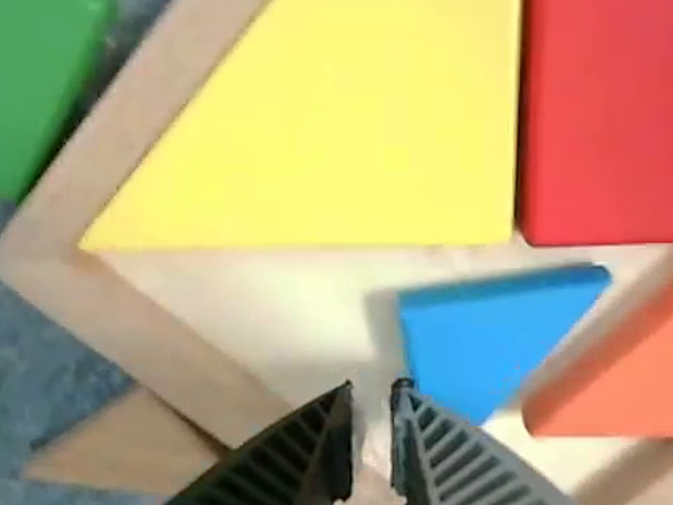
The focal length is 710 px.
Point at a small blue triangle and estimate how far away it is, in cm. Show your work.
Pixel: (476, 336)
Endpoints: (502, 278), (518, 389)
Apparent size = √((518 − 502)² + (389 − 278)²) = 112 px
Real size ≈ 1.9 cm
Distance = focal length × real size ÷ apparent size = 710 × 1.9 ÷ 112 = 12.0 cm
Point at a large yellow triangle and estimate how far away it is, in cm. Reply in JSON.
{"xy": [356, 120], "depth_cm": 10.4}
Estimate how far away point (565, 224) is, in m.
0.108
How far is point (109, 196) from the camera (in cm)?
11.3
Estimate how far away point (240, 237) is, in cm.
11.3
